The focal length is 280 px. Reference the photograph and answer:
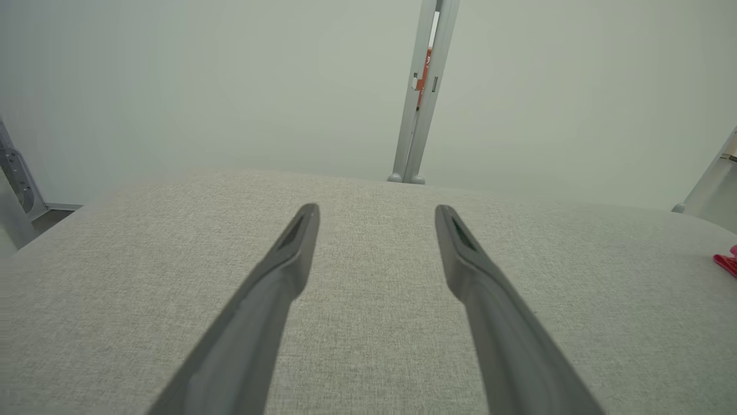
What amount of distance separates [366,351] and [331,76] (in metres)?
0.60

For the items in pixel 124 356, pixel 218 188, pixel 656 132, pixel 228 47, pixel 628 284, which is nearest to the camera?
pixel 124 356

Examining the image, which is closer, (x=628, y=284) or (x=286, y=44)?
(x=628, y=284)

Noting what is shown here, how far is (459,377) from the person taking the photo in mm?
191

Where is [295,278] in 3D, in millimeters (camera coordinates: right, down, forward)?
(-21, 23, 80)

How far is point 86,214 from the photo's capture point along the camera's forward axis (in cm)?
30.9

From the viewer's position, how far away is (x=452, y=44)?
2.059ft

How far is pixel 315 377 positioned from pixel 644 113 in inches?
40.40

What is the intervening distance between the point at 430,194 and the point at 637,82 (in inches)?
28.30

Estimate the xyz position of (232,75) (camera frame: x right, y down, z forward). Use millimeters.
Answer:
(-308, -280, 631)

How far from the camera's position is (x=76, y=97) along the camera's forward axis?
62.5cm

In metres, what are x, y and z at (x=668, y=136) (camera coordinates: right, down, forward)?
(0.874, -0.180, 0.776)

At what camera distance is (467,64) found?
65.1 cm

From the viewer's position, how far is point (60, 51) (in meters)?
0.57

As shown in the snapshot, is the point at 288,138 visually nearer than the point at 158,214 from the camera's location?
No

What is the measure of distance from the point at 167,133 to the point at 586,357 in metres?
0.87

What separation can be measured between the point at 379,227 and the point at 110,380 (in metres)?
0.25

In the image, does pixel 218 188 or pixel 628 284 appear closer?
pixel 628 284

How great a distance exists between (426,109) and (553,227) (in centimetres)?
43.0

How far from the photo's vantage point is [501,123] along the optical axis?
2.385 feet

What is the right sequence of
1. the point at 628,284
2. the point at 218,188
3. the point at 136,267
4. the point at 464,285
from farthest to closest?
the point at 218,188 → the point at 628,284 → the point at 136,267 → the point at 464,285

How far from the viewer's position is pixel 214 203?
33.5cm

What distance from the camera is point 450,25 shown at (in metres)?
0.61
